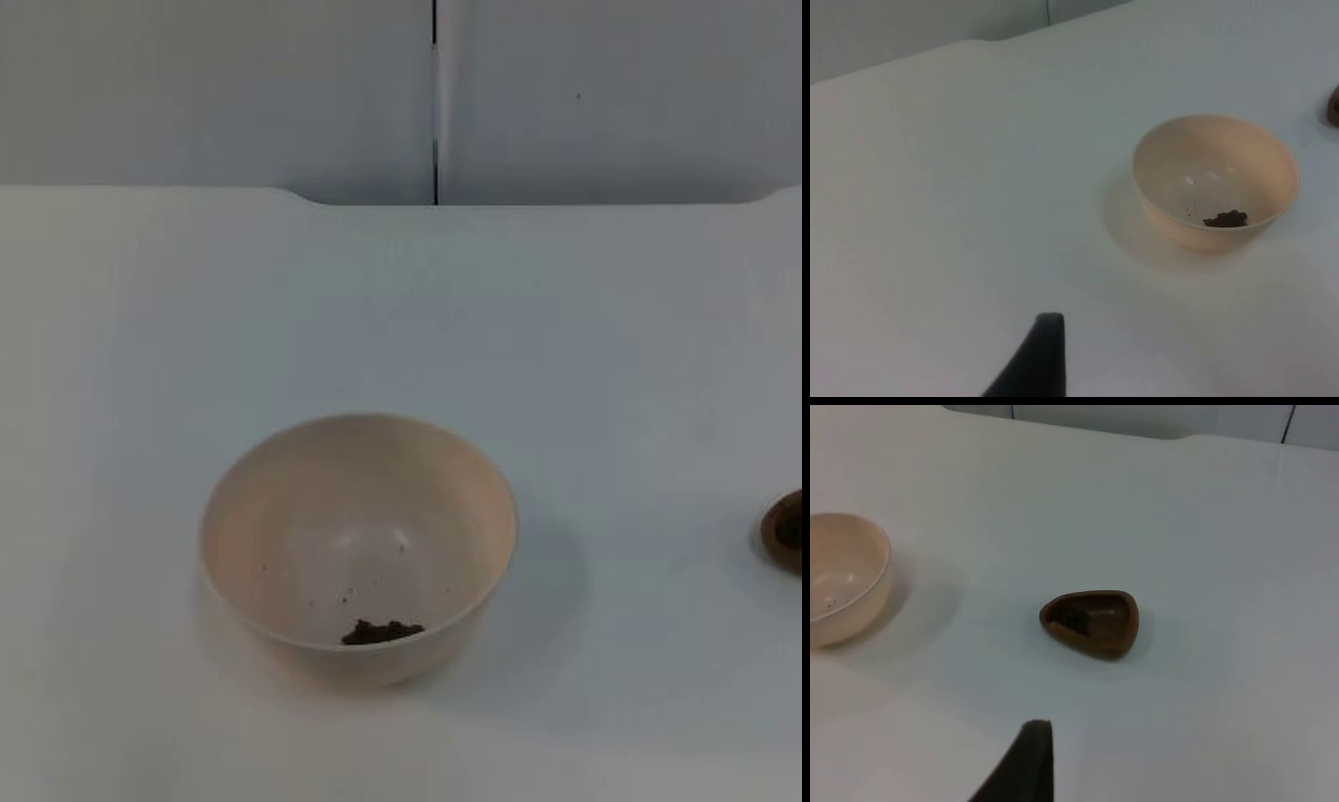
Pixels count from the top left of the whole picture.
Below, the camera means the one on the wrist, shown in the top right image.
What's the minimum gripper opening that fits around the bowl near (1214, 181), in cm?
approximately 14.0 cm
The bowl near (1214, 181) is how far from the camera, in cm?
approximately 52.4 cm
